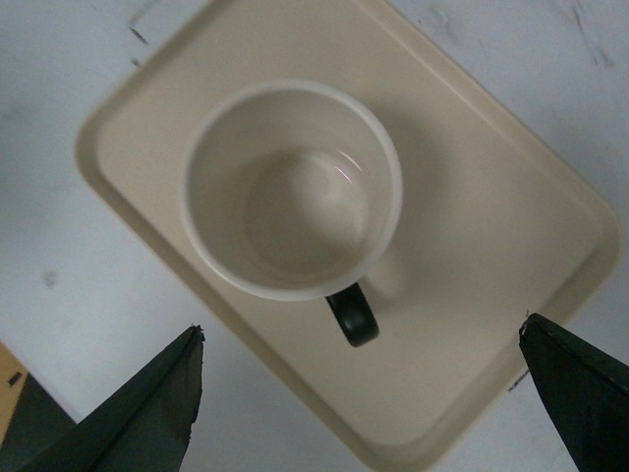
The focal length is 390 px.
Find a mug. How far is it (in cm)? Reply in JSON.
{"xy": [291, 192], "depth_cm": 25.0}
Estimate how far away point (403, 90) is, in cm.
25.2
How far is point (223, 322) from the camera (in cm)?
24.3
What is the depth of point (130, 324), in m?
0.24
